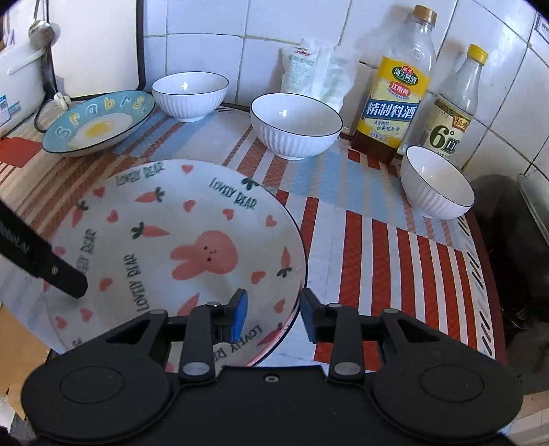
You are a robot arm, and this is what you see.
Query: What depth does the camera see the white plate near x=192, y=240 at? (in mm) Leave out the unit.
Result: 202
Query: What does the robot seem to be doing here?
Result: Handling dishes on a striped cloth
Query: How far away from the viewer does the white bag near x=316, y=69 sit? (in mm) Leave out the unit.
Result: 323
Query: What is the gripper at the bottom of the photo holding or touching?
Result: Seemingly the rim of the large patterned plate
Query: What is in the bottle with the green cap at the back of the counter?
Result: Neither bottle at the back has a green cap; one cap is brownish and the other is yellow.
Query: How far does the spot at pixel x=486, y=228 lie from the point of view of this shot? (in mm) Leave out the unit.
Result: 330
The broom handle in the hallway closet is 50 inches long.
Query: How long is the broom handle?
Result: 50 inches
